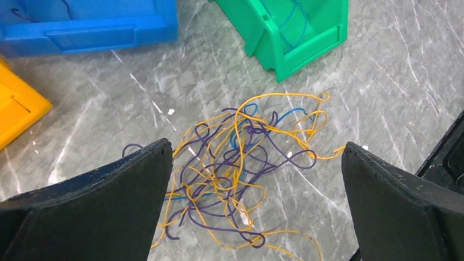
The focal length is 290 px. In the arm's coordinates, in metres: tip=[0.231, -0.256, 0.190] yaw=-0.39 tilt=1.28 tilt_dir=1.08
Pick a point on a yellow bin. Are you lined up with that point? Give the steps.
Yellow bin: at (16, 106)
Spot straight below the gripper: (210, 186)
Gap right in the image ≈ -0.169 m
Gap up in the image ≈ 0.051 m
Image right, in the arm's axes = (cos(yaw), sin(yaw)) = (cos(-0.39), sin(-0.39)) = (0.925, -0.380)
Image up, in the arm's axes = (-sin(yaw), cos(yaw)) = (0.380, 0.925)
Move = gap right * image right + gap up * image up = -0.169 * (0.925, -0.380) + 0.051 * (0.380, 0.925) = (-0.137, 0.111) m
Target = tip + move = (0.231, -0.256) + (-0.137, 0.111) = (0.094, -0.145) m
Distance to move = sqrt((-0.137)^2 + 0.111^2) = 0.176 m
Lined up (within 0.02 m)? 0.176 >= 0.02, so no
